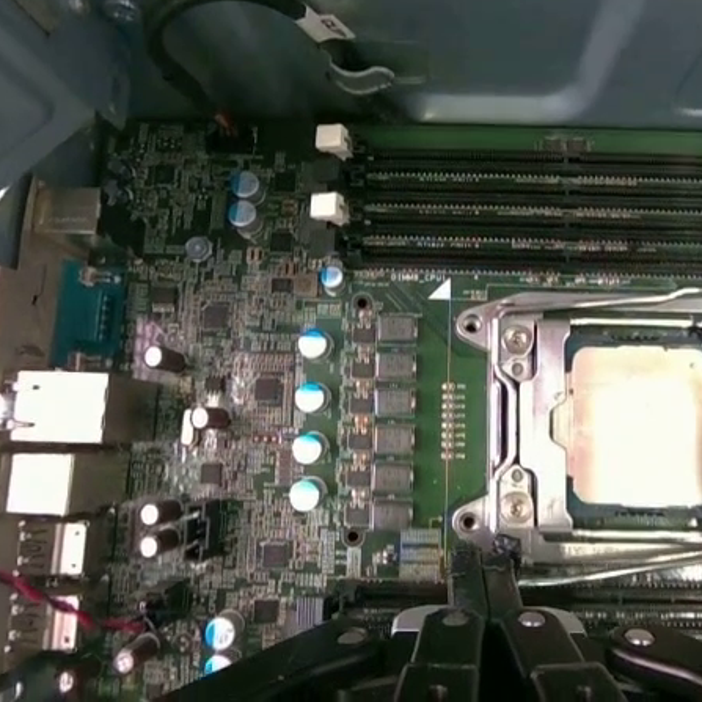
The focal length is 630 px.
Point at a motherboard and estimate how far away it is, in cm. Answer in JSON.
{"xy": [399, 390], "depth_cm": 17.6}
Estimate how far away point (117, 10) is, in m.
0.141
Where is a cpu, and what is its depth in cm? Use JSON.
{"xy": [641, 427], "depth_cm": 17.2}
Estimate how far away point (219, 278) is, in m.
0.186
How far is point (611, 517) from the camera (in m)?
0.172
